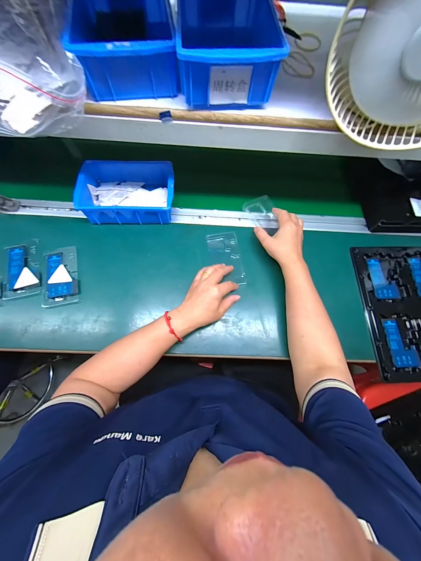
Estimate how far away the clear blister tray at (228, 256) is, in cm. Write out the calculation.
Endpoints: (226, 232), (239, 286)
True size: about 12.5 cm
Size in pixels = sqrt((239 - 226)^2 + (286 - 232)^2) = 56 px
Focal length: about 220 px
Depth = focal length * true size / size in pixels = 220 * 12.5 / 56 = 49.1 cm
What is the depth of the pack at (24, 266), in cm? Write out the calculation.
Endpoints: (21, 244), (21, 298)
True size: about 11.5 cm
Size in pixels = 298 - 244 = 54 px
Depth = focal length * true size / size in pixels = 220 * 11.5 / 54 = 46.9 cm
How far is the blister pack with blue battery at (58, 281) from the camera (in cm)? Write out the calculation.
Endpoints: (57, 249), (61, 305)
True size: about 11.9 cm
Size in pixels = sqrt((61 - 57)^2 + (305 - 249)^2) = 56 px
Depth = focal length * true size / size in pixels = 220 * 11.9 / 56 = 46.8 cm
